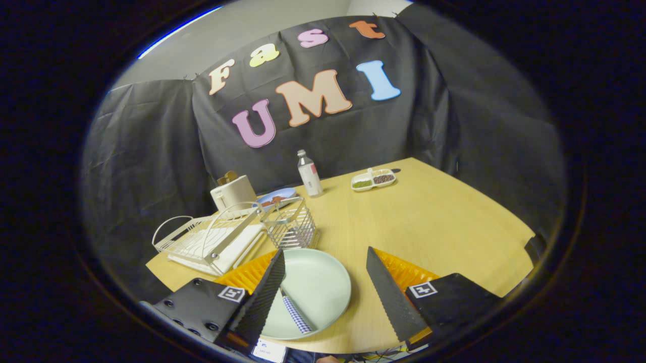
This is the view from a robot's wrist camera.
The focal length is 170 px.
Q: In three-dimensional space, how far apart are the surface at (310,264) and the surface at (380,126)? Roughly is fine.
A: 77 cm
Q: How far is the surface at (380,126) from where the picture was taken? Roughly is fine.
A: 75 cm
Q: Relative to the surface at (310,264), how far back does the surface at (242,245) sit? Roughly is fine.
A: 10 cm
Q: i need the depth for the surface at (260,168)
Roughly is fine.
A: 101 cm
Q: Is the surface at (384,226) or the surface at (267,208) the nearer one?
A: The surface at (384,226)
